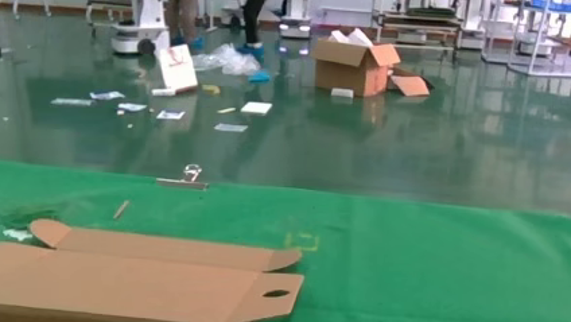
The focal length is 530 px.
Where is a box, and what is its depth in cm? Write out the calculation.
Position in the image: (352, 66)
Opposite edges: (315, 65), (386, 71)
Size in pixels = sqrt((386 - 315)^2 + (71 - 65)^2) = 71 px
Real size ≈ 56.8 cm
Distance from the camera = focal length * real size / size in pixels = 530 * 56.8 / 71 = 424.0 cm
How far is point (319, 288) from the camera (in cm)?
54.2
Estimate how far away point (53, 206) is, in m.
0.67
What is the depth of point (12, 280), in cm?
45.0
